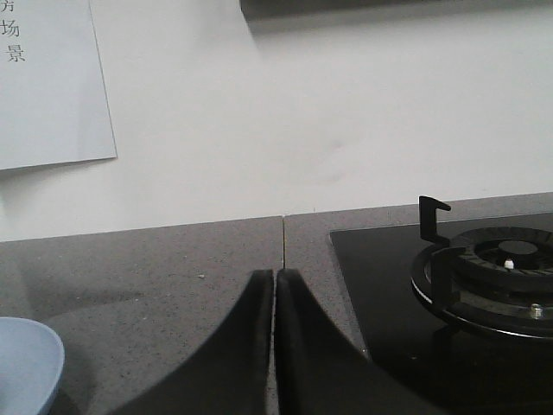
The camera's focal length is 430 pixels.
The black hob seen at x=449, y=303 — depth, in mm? 345 mm
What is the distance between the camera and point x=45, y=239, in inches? 25.1 in
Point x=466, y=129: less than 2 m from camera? yes
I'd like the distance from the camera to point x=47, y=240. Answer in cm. 63.3 cm
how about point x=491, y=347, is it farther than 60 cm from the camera no
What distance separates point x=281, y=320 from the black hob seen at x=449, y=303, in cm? 29.1 cm
